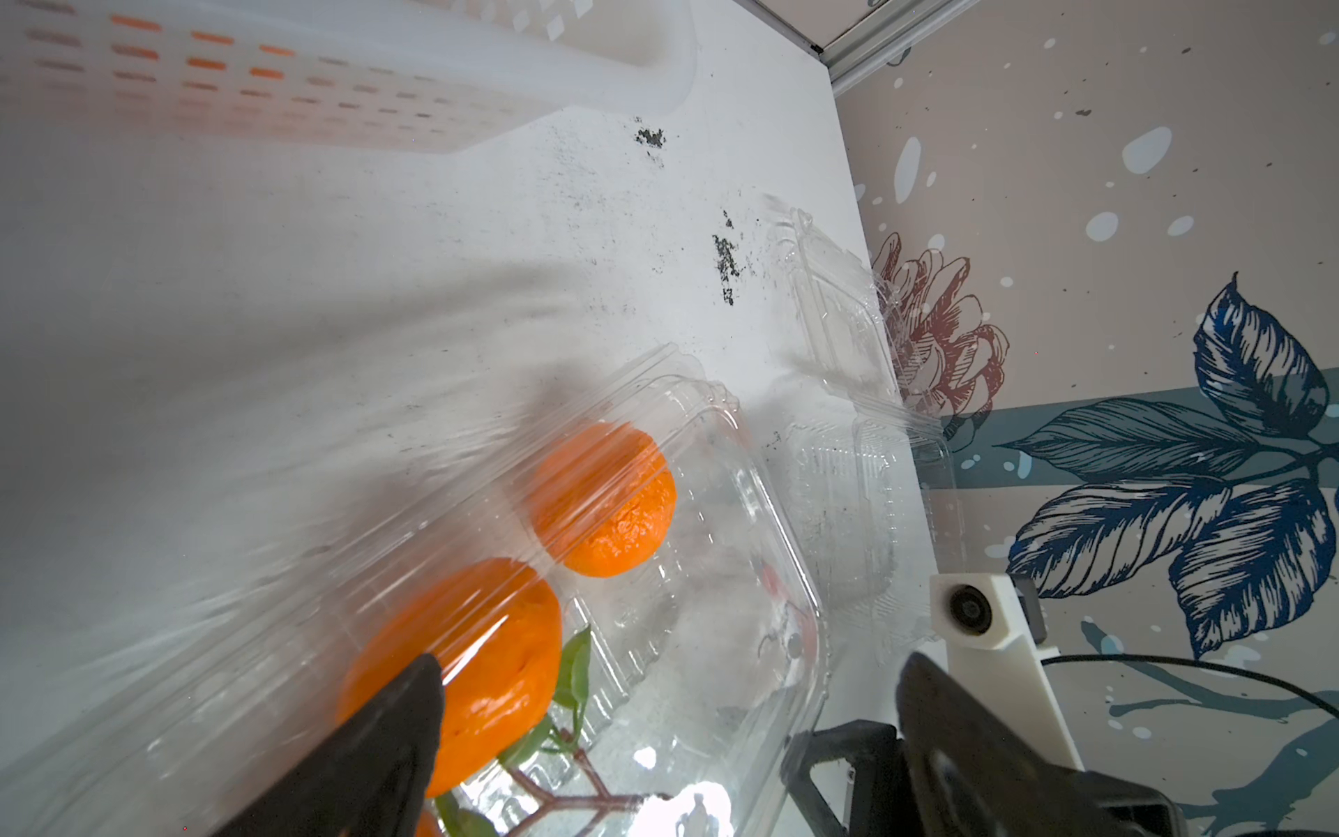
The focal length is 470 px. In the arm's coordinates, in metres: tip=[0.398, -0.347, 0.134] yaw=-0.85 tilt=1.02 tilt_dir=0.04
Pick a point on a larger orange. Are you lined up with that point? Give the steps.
Larger orange: pixel (485, 640)
Going straight down, the gripper lands at: (494, 628)
Offset right in the image: about -0.002 m
Offset up in the image: about -0.002 m
Image right, in the arm's axes = (cos(yaw), sin(yaw)) = (cos(-0.85), sin(-0.85)) = (0.660, -0.751)
Image up, in the arm's axes = (-sin(yaw), cos(yaw)) = (0.751, 0.660)
Move = offset right * image right + offset up * image up = -0.002 * (0.660, -0.751) + (-0.002) * (0.751, 0.660) = (-0.003, 0.000) m
Target = tip + move = (0.398, -0.347) + (-0.003, 0.000) = (0.395, -0.347) m
Distance to move = sqrt((-0.003)^2 + 0.000^2) = 0.003 m
Lined up (within 0.02 m)? 0.003 < 0.02, so yes
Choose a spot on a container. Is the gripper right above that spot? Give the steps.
Container: pixel (708, 646)
Going straight down, the gripper lands at: (494, 628)
Offset right in the image: about 0.150 m
Offset up in the image: about -0.031 m
Image right, in the arm's axes = (cos(yaw), sin(yaw)) = (cos(-0.85), sin(-0.85)) = (0.660, -0.751)
Image up, in the arm's axes = (-sin(yaw), cos(yaw)) = (0.751, 0.660)
Move = offset right * image right + offset up * image up = 0.150 * (0.660, -0.751) + (-0.031) * (0.751, 0.660) = (0.076, -0.133) m
Target = tip + move = (0.398, -0.347) + (0.076, -0.133) = (0.474, -0.480) m
Distance to move = sqrt(0.076^2 + (-0.133)^2) = 0.153 m
Lined up (within 0.02 m)? 0.153 >= 0.02, so no
